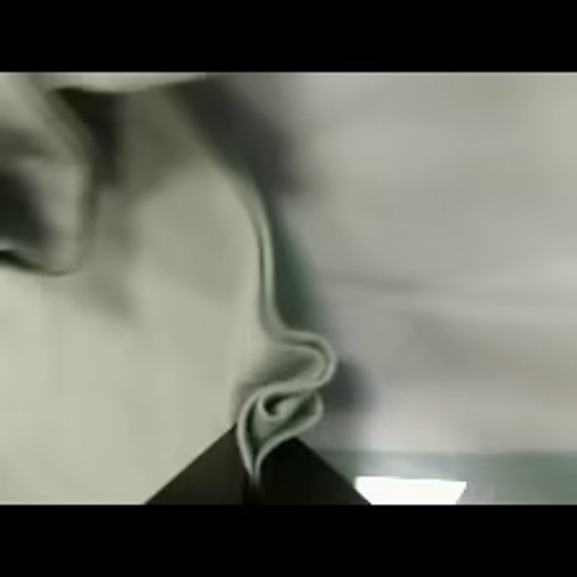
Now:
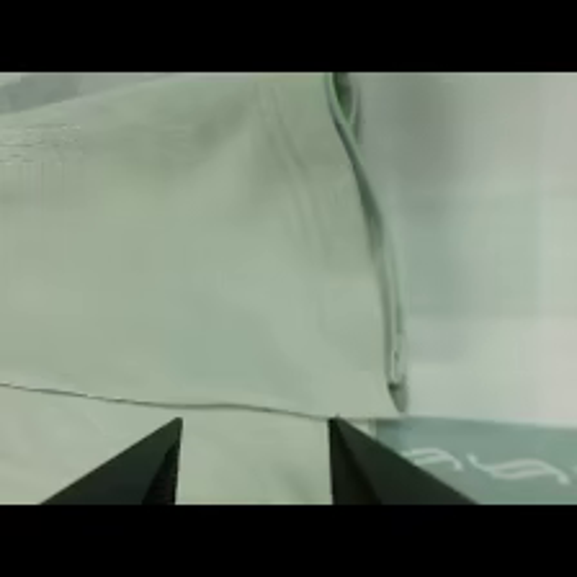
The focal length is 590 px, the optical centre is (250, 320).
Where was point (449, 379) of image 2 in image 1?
[522, 388]
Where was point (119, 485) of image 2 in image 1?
on the gripper
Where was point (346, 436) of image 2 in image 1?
on the gripper
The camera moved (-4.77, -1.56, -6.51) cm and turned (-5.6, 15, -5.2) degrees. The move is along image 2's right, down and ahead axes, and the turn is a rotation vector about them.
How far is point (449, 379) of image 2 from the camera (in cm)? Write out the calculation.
Match in image 1: (522, 388)
Lens distortion: small
Corrected for the turn = (522, 388) rotated by (5.6, -15, 5.2) degrees = (346, 342)
Shift in x = 346 − 449 = -103 px
Pixels from centre = 346 − 250 = 96 px
Depth = (focal length × move right − pixels from centre × move ahead) / shift = (590 × (-4.77) − 96 × (-6.51)) / (-103) = (-2814.3 − (-624.96)) / (-103) = -2189.34 / (-103) = 21.3 cm
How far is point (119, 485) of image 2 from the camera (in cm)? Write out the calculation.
Match in image 1: it moves with the camera, so can't triangulate
Depth ≈ 13.9 cm
